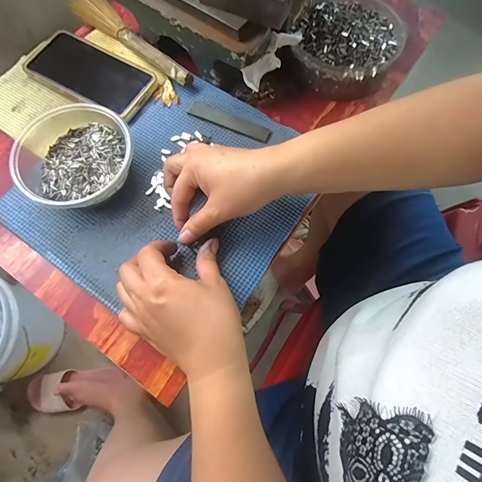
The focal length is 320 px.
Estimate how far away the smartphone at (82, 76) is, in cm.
38.8
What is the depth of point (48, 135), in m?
0.30
